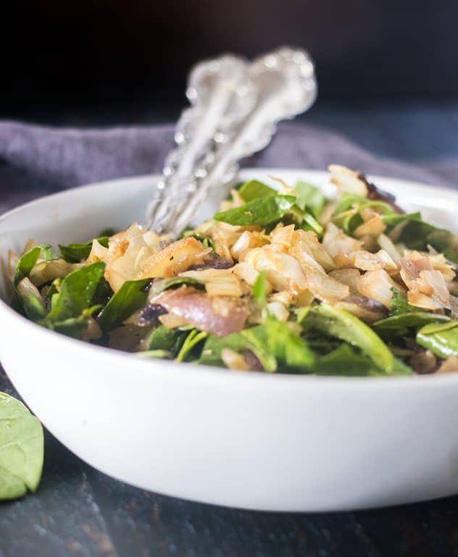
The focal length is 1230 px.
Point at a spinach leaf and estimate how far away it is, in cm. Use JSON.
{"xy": [350, 333], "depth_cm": 49.7}
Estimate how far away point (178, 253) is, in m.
0.550
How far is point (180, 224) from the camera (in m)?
0.693
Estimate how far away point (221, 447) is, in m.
0.454
